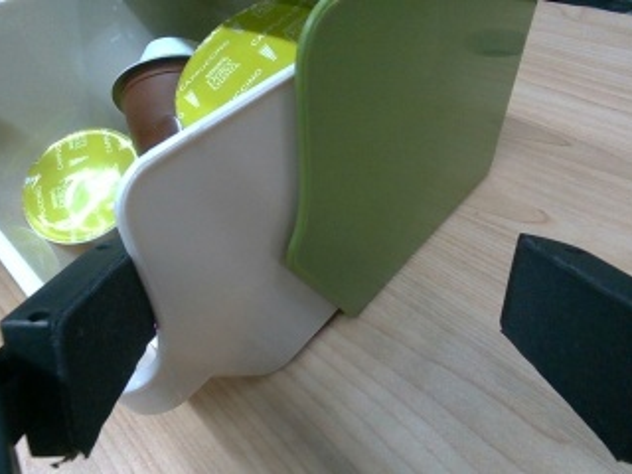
1. the camera and point (332, 34) more than 5 in apart? True or false?
false
2. Which would the camera see as farther away: point (160, 64) or the drawer @ (226, 259)?
Point (160, 64) is the more distant one.
3. So which is further, point (301, 320) or point (224, 137)?
Point (301, 320) is farther.
4. What's the camera-distance offset of point (597, 85) beyond point (166, 423)? Roughly is fine.
It's 5 in farther away.
5. Quick one: depth of point (427, 352)? Roughly is fine.
Close to 7 in.
